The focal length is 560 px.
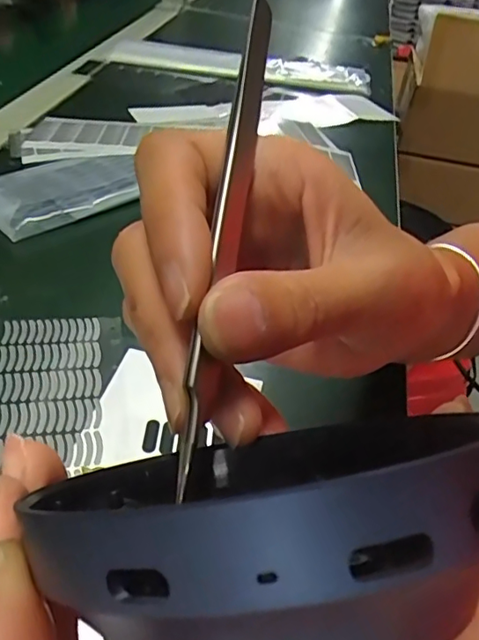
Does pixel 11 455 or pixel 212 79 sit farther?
pixel 212 79

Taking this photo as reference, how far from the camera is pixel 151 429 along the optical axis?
27.9 centimetres

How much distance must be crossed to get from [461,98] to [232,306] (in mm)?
1279

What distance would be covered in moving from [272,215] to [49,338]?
0.192 metres

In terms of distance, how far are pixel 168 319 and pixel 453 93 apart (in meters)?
1.273

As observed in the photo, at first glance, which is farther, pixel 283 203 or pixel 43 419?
pixel 43 419

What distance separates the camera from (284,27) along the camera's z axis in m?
2.089

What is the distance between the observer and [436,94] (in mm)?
1220

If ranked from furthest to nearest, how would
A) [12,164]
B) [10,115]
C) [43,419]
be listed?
1. [10,115]
2. [12,164]
3. [43,419]

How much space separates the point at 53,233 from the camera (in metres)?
0.402

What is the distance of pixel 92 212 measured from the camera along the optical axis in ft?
1.390

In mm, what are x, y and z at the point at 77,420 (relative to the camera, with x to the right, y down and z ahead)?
(-81, 50, 275)

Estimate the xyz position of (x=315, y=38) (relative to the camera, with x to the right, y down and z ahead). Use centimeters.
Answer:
(29.7, -109.7, 226.6)

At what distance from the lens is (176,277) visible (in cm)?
13.1

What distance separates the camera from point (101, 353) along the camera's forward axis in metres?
0.314

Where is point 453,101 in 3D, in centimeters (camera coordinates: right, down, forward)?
(45.2, -45.9, 122.1)

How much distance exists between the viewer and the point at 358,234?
176mm

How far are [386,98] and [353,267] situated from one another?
0.666 meters

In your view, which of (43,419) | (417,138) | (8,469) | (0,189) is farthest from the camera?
(417,138)

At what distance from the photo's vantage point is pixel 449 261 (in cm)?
33.1

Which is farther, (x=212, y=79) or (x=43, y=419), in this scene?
(x=212, y=79)

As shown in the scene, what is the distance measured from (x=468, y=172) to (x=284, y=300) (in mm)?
1233

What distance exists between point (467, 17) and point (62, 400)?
1.290 meters
